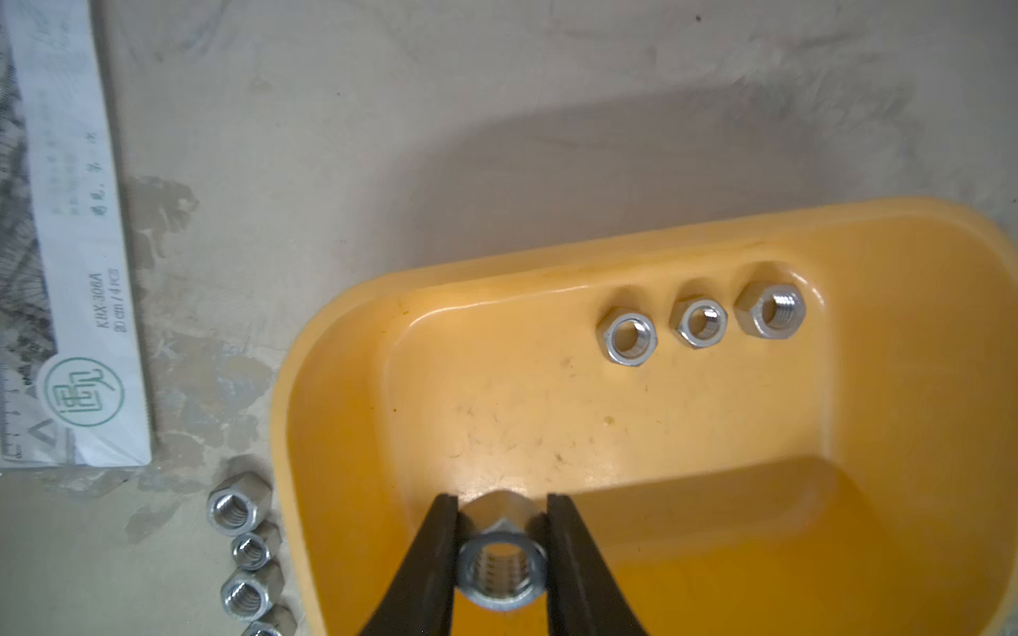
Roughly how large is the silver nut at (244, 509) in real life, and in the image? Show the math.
Physical size ≈ 2.6 cm
Opposite edges: (220, 485), (259, 524)
Size in pixels = √((259 - 220)² + (524 - 485)²) = 55 px
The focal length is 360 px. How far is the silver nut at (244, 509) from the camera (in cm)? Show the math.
Depth = focal length × physical size / size in pixels = 360 × 2.6 / 55 = 17.0 cm
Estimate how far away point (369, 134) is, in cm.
16.5
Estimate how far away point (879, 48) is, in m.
0.16
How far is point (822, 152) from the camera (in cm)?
16.9
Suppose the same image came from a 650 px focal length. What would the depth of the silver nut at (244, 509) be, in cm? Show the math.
Depth = focal length × physical size / size in pixels = 650 × 2.6 / 55 = 30.7 cm
